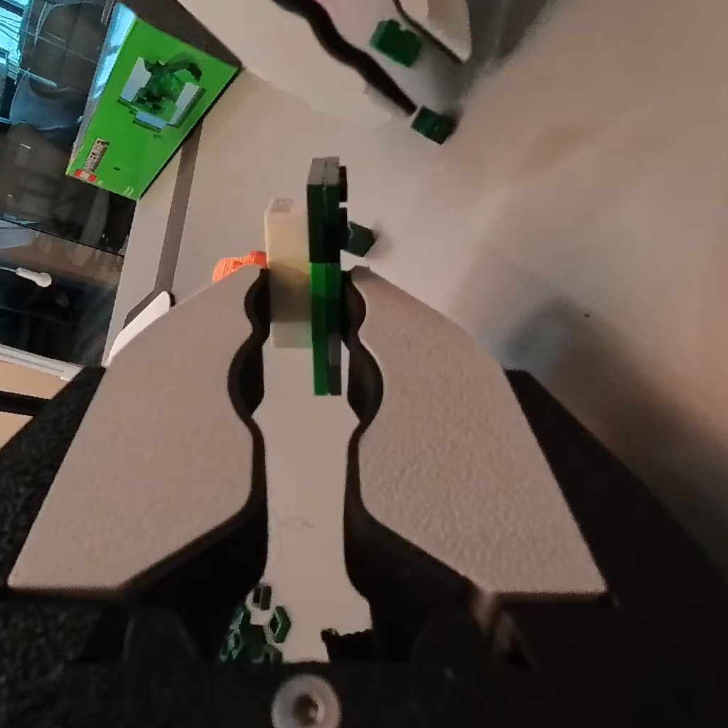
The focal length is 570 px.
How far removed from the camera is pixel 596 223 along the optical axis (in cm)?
13.3

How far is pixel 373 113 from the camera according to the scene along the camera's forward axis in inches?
6.97

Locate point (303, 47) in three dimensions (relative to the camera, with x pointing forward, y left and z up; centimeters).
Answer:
(16.3, 1.9, 9.6)

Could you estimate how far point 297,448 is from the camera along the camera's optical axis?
21.5cm

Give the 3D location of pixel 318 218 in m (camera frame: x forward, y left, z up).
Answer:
(0.111, 0.010, 0.030)

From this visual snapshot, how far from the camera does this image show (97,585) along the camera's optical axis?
0.205 ft

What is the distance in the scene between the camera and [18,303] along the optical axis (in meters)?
3.50

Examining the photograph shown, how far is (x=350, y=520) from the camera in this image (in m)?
0.08

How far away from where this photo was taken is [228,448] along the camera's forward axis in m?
0.08

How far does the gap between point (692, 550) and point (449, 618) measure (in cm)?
3.2

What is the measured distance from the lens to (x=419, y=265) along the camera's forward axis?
0.18m

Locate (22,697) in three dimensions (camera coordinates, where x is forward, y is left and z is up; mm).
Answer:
(51, 31, -29)

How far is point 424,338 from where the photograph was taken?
0.10 m

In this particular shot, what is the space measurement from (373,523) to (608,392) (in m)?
0.07
